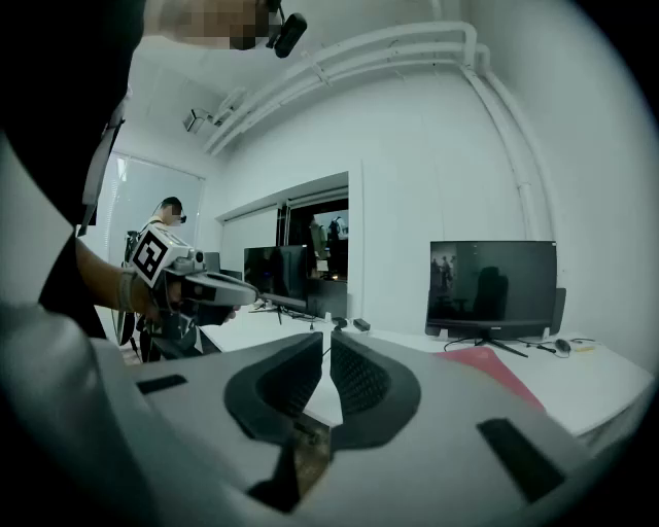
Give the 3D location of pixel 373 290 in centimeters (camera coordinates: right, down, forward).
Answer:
(25.8, 19.3, 91.2)

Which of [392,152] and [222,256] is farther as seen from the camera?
[222,256]

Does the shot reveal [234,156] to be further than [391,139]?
Yes

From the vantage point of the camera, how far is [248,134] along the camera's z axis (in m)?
1.871

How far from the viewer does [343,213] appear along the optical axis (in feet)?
4.161

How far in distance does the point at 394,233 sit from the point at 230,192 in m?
2.215

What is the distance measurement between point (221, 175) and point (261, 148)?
1.003 metres

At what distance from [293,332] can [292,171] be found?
1.316m

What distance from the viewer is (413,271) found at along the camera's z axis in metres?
0.808

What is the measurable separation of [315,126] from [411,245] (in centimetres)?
139.5

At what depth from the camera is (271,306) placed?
1168 millimetres

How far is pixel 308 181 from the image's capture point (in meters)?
1.189

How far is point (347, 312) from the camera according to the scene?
38.04 inches

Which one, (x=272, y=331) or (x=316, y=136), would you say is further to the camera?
(x=316, y=136)

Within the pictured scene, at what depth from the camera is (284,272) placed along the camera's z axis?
913 mm

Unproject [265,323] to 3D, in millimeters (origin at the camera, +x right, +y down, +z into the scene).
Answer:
(-391, 388, 854)

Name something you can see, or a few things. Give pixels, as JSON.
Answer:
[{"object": "mat", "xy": [495, 372]}]

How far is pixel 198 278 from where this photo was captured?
0.180 m
